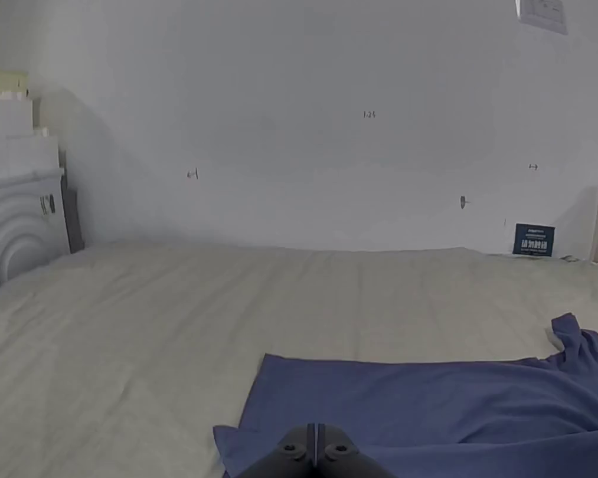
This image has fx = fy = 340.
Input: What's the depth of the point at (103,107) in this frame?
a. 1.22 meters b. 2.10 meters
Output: a
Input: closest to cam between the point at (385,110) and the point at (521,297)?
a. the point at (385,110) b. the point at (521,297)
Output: b
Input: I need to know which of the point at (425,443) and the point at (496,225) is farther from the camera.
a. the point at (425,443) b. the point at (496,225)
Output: b
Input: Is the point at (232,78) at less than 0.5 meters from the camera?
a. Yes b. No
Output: b
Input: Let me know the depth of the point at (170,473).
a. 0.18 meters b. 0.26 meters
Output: b
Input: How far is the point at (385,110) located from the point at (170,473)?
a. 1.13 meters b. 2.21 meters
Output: a
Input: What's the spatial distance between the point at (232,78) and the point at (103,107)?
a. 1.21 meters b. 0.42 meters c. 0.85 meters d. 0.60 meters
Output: d
